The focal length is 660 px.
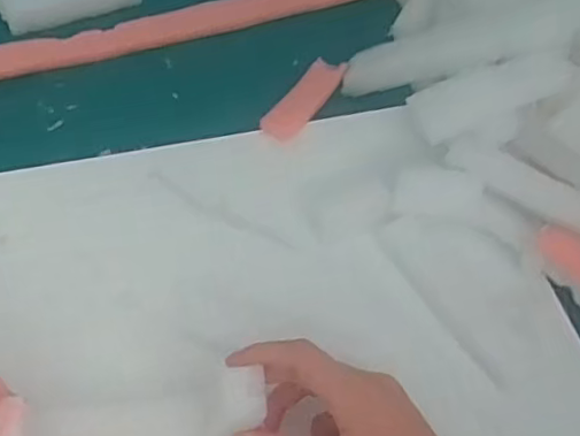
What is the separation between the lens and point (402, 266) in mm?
454

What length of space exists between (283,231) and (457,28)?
205mm

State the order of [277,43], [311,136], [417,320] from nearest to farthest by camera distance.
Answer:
[417,320]
[311,136]
[277,43]

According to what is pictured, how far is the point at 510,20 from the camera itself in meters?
0.50

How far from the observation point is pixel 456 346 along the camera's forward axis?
1.438 ft

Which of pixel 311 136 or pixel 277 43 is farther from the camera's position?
pixel 277 43

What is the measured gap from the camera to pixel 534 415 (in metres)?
0.42

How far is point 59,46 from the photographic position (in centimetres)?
51.3

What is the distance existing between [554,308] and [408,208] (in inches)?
4.37

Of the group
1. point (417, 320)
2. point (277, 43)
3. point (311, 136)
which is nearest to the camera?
point (417, 320)

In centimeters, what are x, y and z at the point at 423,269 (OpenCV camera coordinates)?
(8.3, 3.6, 45.2)

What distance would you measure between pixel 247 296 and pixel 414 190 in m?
0.14

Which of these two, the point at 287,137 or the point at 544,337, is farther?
the point at 287,137

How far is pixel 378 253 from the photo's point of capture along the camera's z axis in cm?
45.7

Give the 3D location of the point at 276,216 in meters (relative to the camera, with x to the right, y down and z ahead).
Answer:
(-0.013, 0.001, 0.465)

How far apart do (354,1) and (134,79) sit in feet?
0.66

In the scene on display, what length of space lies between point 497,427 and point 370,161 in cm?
19.0

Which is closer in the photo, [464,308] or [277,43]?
[464,308]

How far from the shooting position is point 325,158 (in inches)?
19.09

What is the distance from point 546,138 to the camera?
18.12 inches

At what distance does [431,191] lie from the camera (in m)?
0.47

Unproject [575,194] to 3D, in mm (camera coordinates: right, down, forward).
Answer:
(173, -12, 450)

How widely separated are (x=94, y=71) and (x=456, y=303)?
323mm
